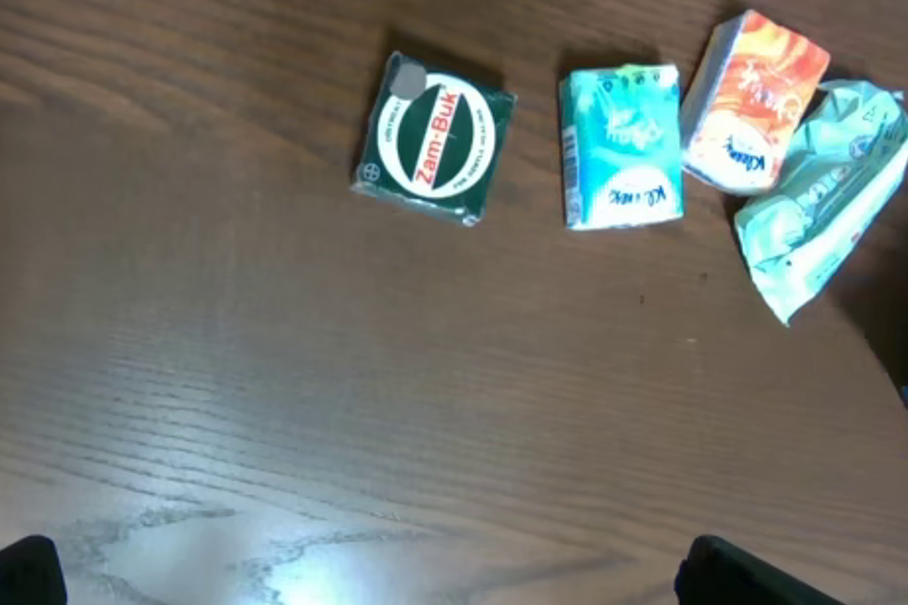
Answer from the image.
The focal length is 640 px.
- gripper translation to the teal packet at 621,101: right: 0.121 m, then up: 0.045 m, then forward: 0.250 m
